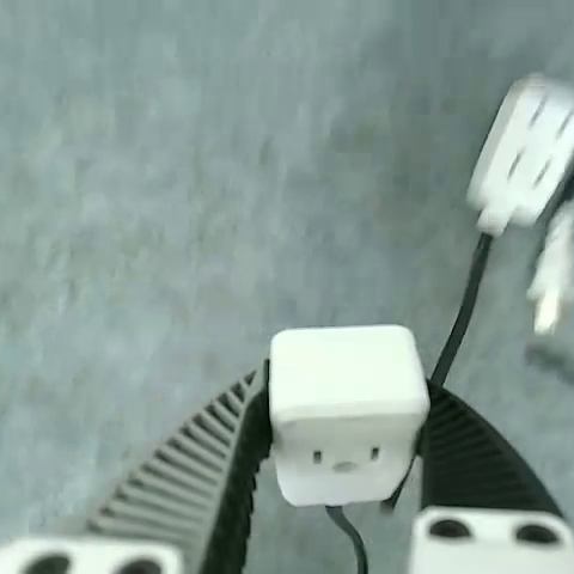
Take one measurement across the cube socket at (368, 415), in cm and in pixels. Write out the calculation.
Physical size ≈ 3.1 cm
Endpoints: (271, 420), (427, 412)
Size in pixels = √((427 − 271)² + (420 − 412)²) = 156 px
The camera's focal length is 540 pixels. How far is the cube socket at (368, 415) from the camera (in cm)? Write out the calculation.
Distance from the camera = focal length × physical size ÷ size in pixels = 540 × 3.1 ÷ 156 = 10.7 cm
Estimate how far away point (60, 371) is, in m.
0.218
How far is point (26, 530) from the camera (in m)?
0.230
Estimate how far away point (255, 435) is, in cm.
10.3
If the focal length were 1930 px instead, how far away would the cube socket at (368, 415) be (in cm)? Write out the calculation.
Distance from the camera = focal length × physical size ÷ size in pixels = 1930 × 3.1 ÷ 156 = 38.4 cm
